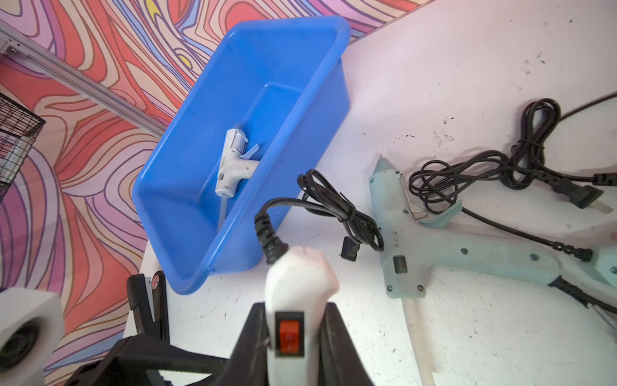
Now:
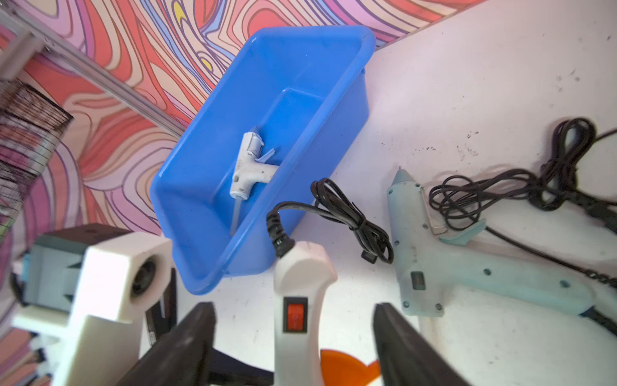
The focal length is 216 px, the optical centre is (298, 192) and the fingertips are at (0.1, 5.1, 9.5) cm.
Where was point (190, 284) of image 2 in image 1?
[177, 285]
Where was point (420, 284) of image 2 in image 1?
[402, 267]
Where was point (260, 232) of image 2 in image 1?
[245, 227]
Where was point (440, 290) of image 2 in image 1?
[421, 272]
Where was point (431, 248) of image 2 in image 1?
[412, 232]
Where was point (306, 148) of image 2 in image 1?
[286, 141]
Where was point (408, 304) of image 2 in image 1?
[391, 288]
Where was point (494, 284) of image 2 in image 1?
[471, 262]
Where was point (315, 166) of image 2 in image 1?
[299, 159]
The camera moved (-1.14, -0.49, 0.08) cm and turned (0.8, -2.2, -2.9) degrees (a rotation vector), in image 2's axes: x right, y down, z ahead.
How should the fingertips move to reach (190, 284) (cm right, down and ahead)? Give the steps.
Same point in image 1: (177, 285)
Lens distortion: small
With the camera's turn undone = (177, 285) rotated by (-0.8, 2.2, 2.9) degrees = (182, 281)
Shift in x = 182 - 190 = -8 px, too small to triangulate
Depth ~ 27.4 cm
Right of the camera ~ -13.6 cm
Down from the camera ~ 10.9 cm
Offset = (right, down, depth) - fingertips = (-13.6, 10.9, 27.4) - (0.1, 5.1, 9.5) = (-13.7, 5.8, 17.9) cm
Between the fingers? no
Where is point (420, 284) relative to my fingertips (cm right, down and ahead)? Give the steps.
Same point in image 1: (402, 267)
Lens distortion: small
With the camera's turn undone = (402, 267) rotated by (-0.8, 2.2, 2.9) degrees = (409, 277)
Shift in x = 409 - 420 = -11 px
Pixels from centre = 409 - 298 = 111 px
Depth = (focal length * move right - pixels from centre * move ahead) / shift = (216 * (-1.14) - 111 * 0.08) / (-11) = (-246.24 - 8.88) / (-11) = -255.12 / (-11) = 23.2 cm
Right of the camera ~ 13.2 cm
Down from the camera ~ 9.1 cm
Offset = (right, down, depth) - fingertips = (13.2, 9.1, 23.2) - (0.1, 5.1, 9.5) = (13.1, 4.0, 13.7) cm
Between the fingers? no
